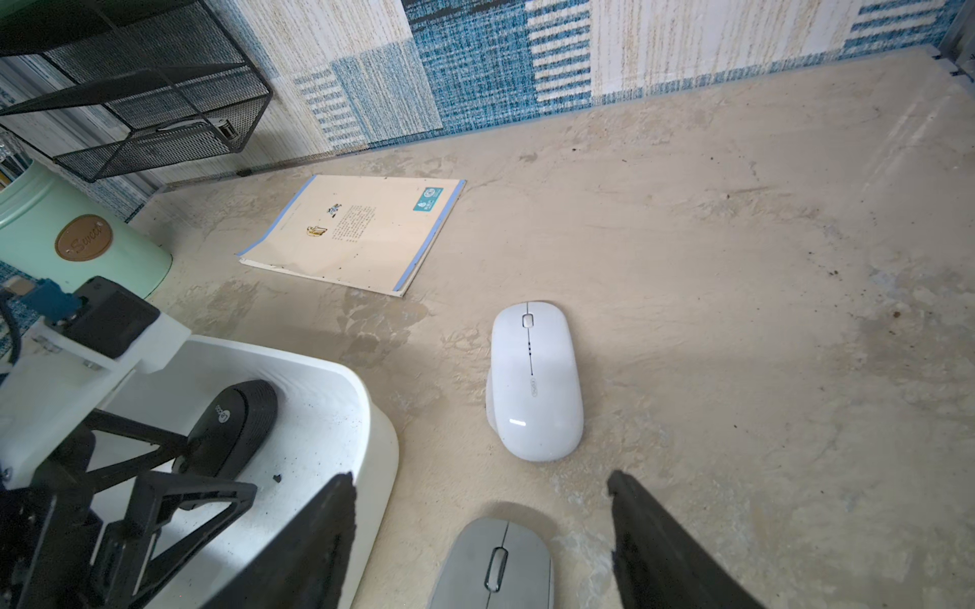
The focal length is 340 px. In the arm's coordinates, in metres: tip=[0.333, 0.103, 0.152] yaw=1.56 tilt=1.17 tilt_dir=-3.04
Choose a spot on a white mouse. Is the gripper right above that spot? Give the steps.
White mouse: at (533, 375)
Where the gripper would land: (541, 549)
Gap right in the image ≈ 0.006 m (measured parallel to the ground, though from here the point appears left of the landing spot)
Gap up in the image ≈ 0.088 m
Image right, in the arm's axes = (cos(yaw), sin(yaw)) = (cos(1.56), sin(1.56)) = (0.011, 1.000)
Image up, in the arm's axes = (-sin(yaw), cos(yaw)) = (-1.000, 0.011)
Move = gap right × image right + gap up × image up = 0.006 × (0.011, 1.000) + 0.088 × (-1.000, 0.011) = (-0.088, 0.007) m
Target = tip + move = (0.333, 0.103) + (-0.088, 0.007) = (0.245, 0.110) m
Length of the move = √((-0.088)² + 0.007²) = 0.088 m
Lined up (within 0.02 m)? 0.088 ≥ 0.02, so no
